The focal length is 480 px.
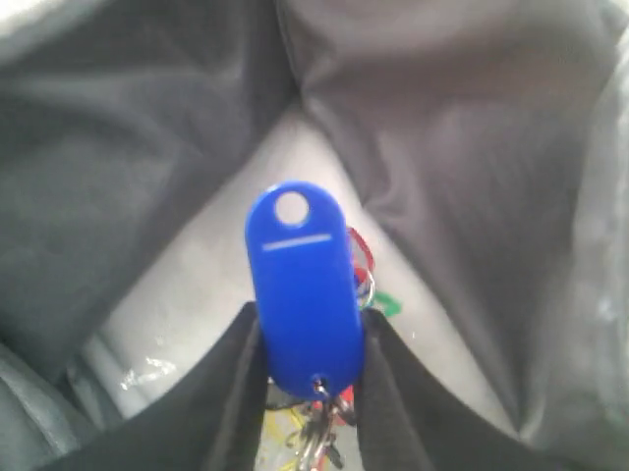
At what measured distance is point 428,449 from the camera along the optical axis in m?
0.064

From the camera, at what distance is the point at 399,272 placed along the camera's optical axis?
0.272 metres

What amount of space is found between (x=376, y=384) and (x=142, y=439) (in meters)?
0.043

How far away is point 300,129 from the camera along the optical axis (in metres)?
0.300

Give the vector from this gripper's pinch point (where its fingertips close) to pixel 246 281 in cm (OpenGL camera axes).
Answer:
(-3.9, -0.8, -16.4)

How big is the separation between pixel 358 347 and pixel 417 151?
176 millimetres

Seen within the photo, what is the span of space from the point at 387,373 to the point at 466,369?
0.645ft

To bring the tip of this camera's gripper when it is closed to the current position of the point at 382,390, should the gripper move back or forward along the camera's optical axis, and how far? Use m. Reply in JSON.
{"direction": "back", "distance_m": 0.036}

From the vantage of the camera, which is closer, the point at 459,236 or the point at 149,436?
the point at 149,436

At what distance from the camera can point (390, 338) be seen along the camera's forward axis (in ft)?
0.326

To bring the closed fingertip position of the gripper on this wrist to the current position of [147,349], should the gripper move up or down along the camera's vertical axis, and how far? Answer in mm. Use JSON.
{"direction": "down", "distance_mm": 45}

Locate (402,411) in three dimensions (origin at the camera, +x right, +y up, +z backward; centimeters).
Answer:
(1.4, -3.0, -7.4)

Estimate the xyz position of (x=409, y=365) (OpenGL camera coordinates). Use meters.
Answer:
(0.018, -0.028, -0.090)

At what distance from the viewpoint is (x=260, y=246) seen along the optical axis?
101mm

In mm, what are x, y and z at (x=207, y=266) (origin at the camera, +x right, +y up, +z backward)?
(-62, -31, -286)

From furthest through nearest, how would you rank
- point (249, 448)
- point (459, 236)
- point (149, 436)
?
1. point (459, 236)
2. point (249, 448)
3. point (149, 436)

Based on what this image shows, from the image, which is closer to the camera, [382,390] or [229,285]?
[382,390]

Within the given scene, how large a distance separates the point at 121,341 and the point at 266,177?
126 mm

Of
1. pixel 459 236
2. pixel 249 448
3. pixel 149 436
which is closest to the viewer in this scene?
pixel 149 436

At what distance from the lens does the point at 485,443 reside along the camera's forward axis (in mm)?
67

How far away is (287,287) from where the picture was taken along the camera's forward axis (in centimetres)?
10.2

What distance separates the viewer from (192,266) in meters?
0.286

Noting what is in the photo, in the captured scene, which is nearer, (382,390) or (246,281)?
(382,390)

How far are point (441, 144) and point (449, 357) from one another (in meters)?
0.115

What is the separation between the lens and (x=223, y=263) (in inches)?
11.29

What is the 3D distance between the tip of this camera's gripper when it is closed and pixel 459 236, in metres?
0.156
